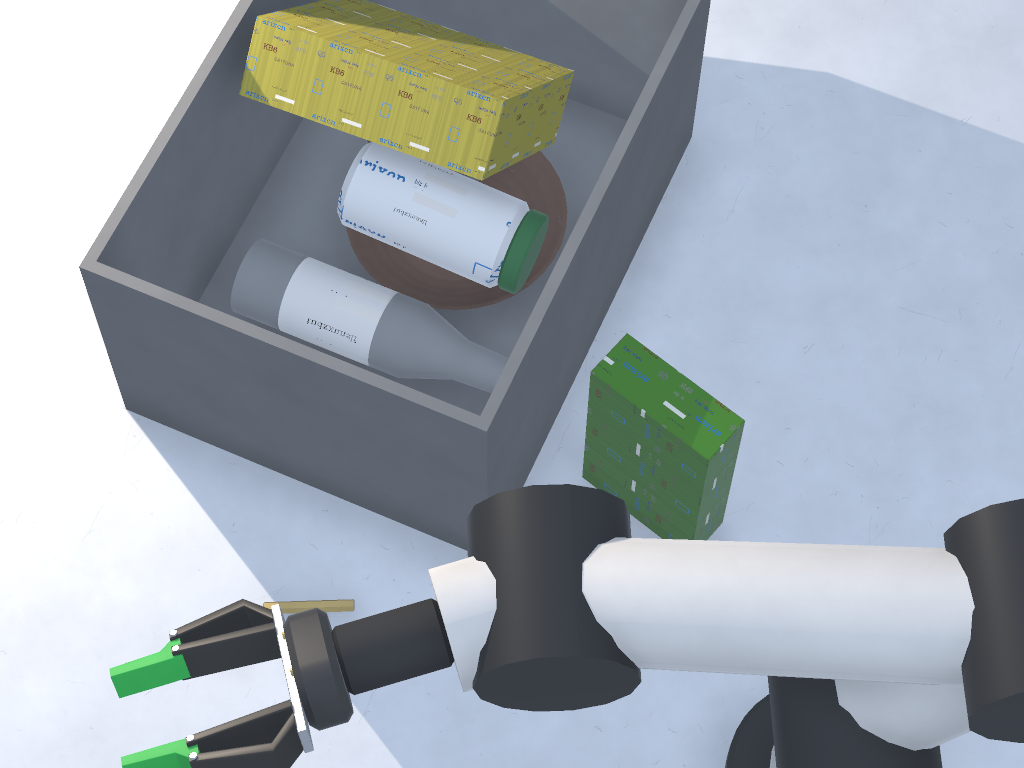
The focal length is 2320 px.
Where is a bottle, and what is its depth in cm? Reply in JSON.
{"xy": [357, 318], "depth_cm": 172.1}
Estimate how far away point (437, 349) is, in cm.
171.8
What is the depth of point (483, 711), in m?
1.649
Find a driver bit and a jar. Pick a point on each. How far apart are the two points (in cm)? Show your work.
Driver bit: pixel (322, 604), depth ≈ 167.6 cm
Jar: pixel (442, 217), depth ≈ 169.3 cm
Offset across the image ≈ 29.4 cm
Depth offset = 169.3 - 167.6 = 1.7 cm
Straight-line distance = √(offset across the image² + depth offset²) = √(29.4² + 1.7²) = 29.4 cm
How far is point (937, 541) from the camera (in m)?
1.709
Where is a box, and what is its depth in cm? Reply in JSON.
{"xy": [406, 84], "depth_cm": 160.7}
